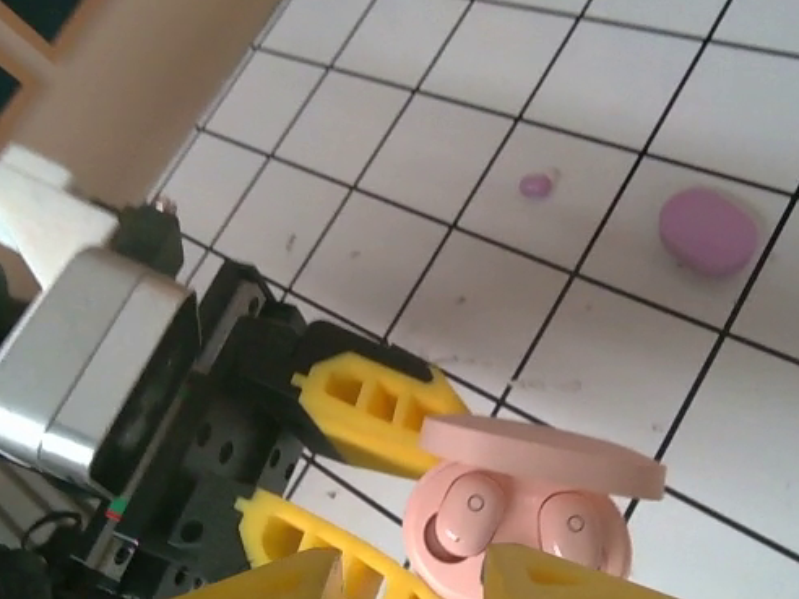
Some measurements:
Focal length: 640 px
### If the robot grabbed at the view's centre and missed the tiny purple earbud at pixel (536, 185), on which side of the tiny purple earbud at pixel (536, 185) did that attempt land, left or right?
left

### Suppose the arm on whichever side of the frame is closer handles the oval purple case at pixel (708, 231). Is that the right-side arm?
yes

